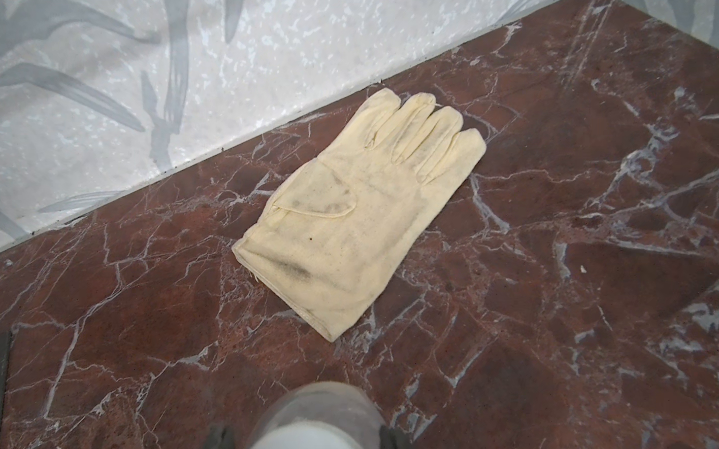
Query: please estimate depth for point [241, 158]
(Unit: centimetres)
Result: 38.4 cm
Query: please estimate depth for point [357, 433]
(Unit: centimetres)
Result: 8.6 cm
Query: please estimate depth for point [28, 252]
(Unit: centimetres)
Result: 33.8 cm
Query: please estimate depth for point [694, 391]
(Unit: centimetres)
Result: 23.8 cm
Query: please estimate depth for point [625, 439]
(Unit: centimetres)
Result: 22.5 cm
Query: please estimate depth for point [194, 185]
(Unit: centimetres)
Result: 36.9 cm
